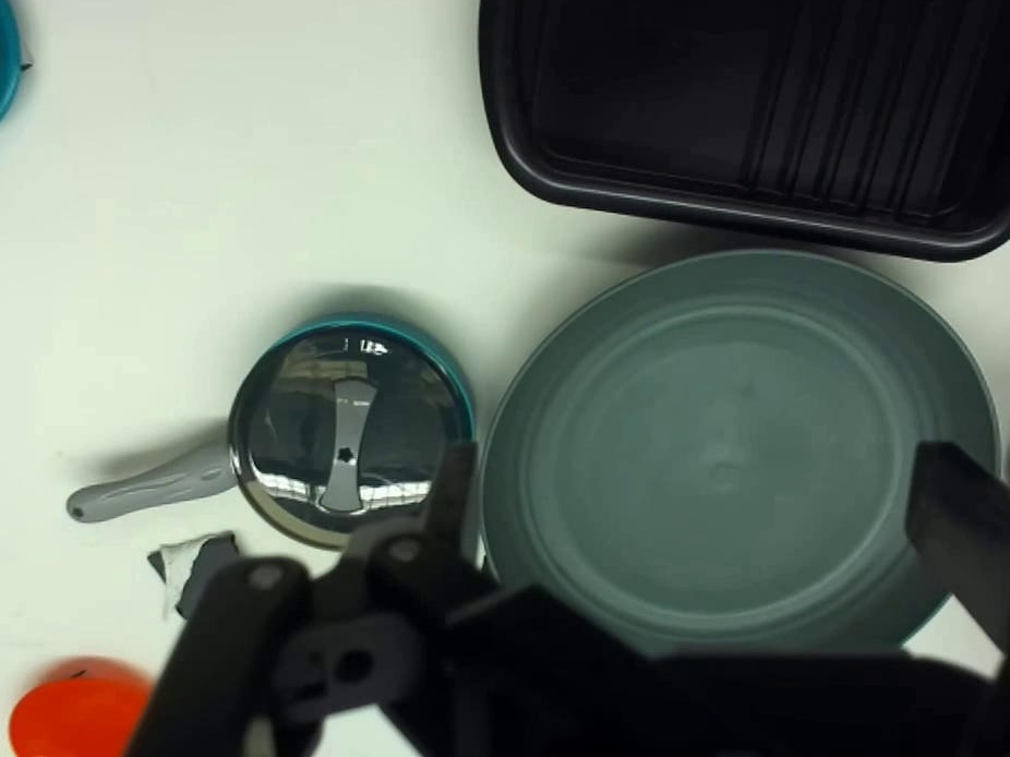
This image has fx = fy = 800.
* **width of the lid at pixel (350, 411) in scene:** 0.119 metres
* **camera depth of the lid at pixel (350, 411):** 0.372 metres
